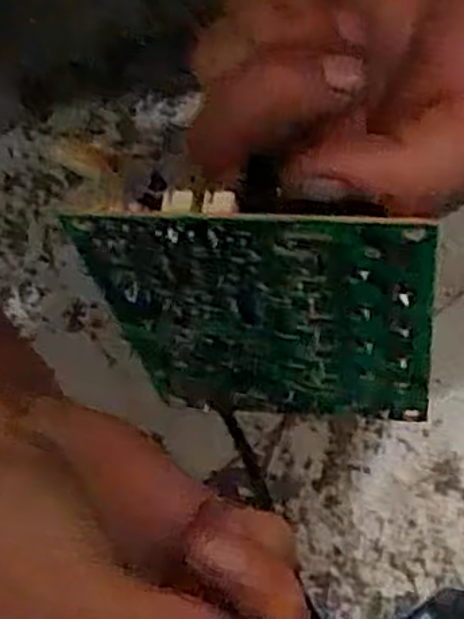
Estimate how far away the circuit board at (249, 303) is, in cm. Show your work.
Opposite edges: (60, 220), (437, 241)
Actual span: about 9.2 cm
Span in pixels = sqrt((437 - 60)^2 + (241 - 220)^2) = 378 px
Focal length: about 880 px
Depth = focal length * actual span / span in pixels = 880 * 9.2 / 378 = 21.4 cm
